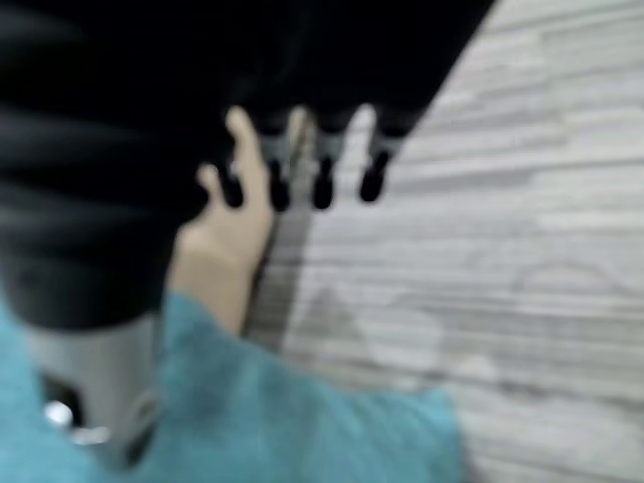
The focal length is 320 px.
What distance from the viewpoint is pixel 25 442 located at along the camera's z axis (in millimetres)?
117

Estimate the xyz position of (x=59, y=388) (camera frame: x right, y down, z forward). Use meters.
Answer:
(-0.055, 0.029, 0.071)

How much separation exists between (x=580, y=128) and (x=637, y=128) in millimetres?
45

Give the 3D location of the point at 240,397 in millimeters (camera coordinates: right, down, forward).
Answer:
(-36, 77, 174)

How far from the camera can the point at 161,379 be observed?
0.528 ft

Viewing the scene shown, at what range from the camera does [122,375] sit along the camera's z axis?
0.074 metres

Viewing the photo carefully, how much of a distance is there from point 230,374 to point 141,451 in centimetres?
8.5

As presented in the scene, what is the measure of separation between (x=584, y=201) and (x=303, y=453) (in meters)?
0.316

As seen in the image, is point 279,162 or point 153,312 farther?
point 279,162

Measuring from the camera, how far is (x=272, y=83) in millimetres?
74

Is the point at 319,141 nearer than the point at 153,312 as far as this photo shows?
No

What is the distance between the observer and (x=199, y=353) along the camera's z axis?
183 mm

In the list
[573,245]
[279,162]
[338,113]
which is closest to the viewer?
[338,113]

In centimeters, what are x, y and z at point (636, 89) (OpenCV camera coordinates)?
(33.0, -16.8, 31.0)

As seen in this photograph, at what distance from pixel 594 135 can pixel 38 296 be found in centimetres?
43.3

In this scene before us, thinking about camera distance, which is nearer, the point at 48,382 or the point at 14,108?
the point at 14,108

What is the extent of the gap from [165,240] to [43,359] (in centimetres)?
3.8

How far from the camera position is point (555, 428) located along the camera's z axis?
22.5cm

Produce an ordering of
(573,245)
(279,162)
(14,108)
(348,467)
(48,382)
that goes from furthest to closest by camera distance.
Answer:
(573,245)
(348,467)
(279,162)
(48,382)
(14,108)

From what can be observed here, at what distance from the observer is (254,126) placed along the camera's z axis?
4.38 inches

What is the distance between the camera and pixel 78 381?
0.230 feet

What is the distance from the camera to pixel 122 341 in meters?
0.070

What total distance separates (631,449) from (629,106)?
1.019ft
